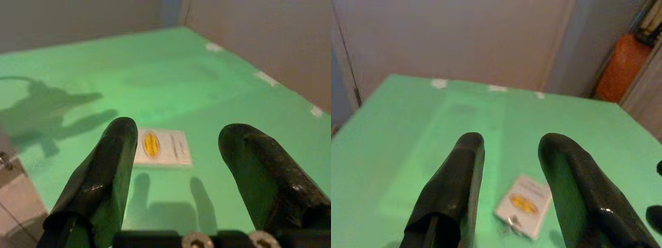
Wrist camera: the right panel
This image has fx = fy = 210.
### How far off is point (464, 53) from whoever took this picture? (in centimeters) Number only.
86.9

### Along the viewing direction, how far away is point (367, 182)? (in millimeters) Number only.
224

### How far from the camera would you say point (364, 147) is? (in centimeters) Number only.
26.4

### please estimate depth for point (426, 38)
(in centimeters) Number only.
80.1

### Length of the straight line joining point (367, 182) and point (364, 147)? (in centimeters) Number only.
6.0

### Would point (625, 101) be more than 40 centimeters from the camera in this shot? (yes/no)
yes

